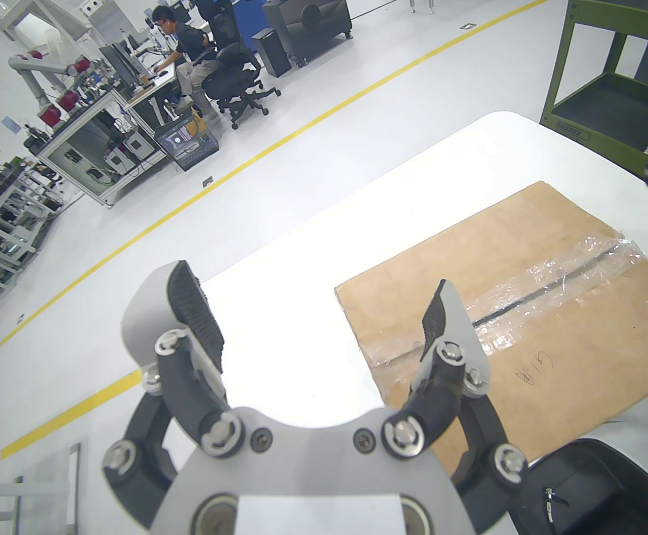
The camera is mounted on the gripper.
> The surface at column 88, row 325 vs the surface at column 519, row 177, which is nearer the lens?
surface at column 519, row 177
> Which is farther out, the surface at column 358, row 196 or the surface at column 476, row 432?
surface at column 358, row 196
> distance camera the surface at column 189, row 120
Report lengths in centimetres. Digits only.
232.6
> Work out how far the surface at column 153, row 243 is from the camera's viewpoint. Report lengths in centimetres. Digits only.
209.6
